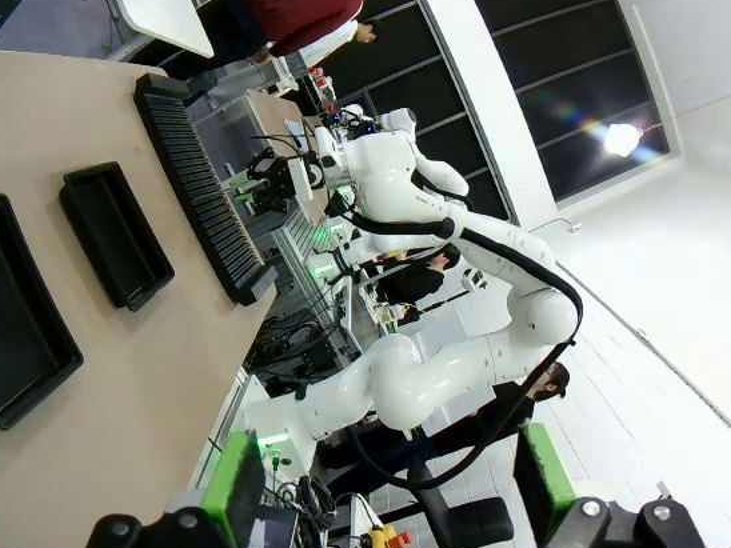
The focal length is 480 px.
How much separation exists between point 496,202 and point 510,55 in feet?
5.222

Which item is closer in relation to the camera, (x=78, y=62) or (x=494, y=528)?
(x=78, y=62)

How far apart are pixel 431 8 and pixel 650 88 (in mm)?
2531

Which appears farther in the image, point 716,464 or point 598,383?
point 598,383

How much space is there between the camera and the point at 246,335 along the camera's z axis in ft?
2.890

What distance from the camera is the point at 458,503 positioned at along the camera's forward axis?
281.4 centimetres

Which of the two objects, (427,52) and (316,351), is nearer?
(316,351)

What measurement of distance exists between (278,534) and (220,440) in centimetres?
23.6

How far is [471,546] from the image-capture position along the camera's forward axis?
2246 mm

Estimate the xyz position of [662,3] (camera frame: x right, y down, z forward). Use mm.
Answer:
(2840, -2672, 3523)

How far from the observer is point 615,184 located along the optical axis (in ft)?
15.338

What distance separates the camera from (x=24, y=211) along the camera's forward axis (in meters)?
0.435

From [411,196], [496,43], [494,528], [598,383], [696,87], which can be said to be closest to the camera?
[411,196]

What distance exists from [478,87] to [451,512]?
3.935 meters

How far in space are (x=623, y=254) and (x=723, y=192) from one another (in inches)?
50.04

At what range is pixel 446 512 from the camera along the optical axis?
7.735 ft

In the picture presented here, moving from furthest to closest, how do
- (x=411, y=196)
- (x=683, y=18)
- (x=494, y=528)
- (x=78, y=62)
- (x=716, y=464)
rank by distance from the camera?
(x=683, y=18)
(x=494, y=528)
(x=716, y=464)
(x=411, y=196)
(x=78, y=62)

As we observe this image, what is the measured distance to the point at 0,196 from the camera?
366 millimetres

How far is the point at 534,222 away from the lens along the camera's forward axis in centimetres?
494.6

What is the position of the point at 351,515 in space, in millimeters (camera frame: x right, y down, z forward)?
(-45, 666, 1220)

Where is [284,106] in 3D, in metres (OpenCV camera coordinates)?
(-0.423, -0.870, 2.378)

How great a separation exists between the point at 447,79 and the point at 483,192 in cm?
127.0

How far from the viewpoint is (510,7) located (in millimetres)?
4296
